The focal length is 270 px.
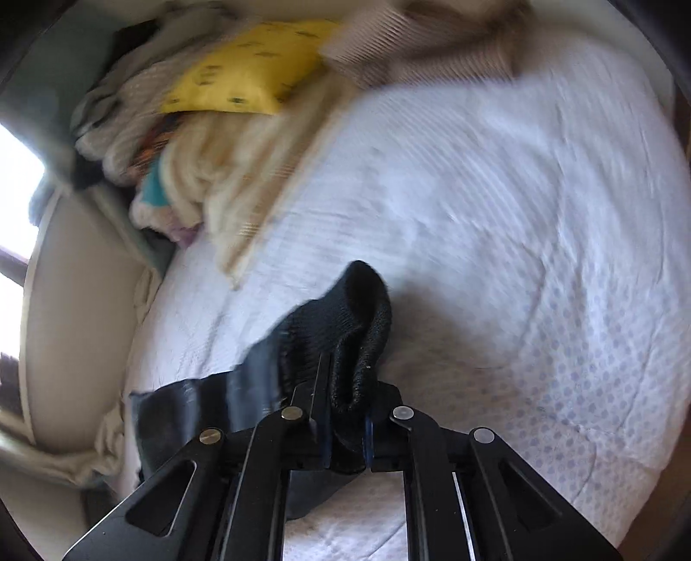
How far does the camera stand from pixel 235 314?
0.301 metres

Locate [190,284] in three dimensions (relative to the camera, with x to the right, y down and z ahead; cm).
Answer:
(-29.1, -2.1, 45.6)

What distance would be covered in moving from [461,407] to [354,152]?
9.71 inches

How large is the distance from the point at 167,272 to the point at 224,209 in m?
0.434

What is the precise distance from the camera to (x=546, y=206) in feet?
0.381

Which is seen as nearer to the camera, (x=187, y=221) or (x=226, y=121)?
(x=226, y=121)

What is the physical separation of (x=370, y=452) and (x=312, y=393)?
0.031 meters

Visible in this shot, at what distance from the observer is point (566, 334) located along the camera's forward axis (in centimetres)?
9.5

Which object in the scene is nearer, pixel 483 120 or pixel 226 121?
pixel 483 120

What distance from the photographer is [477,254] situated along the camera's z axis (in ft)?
0.454

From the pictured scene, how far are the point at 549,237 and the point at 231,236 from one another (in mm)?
367

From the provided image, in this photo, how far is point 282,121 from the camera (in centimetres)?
29.5

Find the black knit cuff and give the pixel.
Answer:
(346, 328)

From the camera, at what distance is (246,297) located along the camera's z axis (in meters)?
0.294

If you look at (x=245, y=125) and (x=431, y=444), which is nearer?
(x=431, y=444)

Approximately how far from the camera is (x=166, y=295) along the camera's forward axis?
0.570m

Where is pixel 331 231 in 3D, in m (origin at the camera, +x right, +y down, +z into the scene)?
(-0.009, -0.056, 0.228)

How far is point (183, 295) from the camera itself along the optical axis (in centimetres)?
46.7
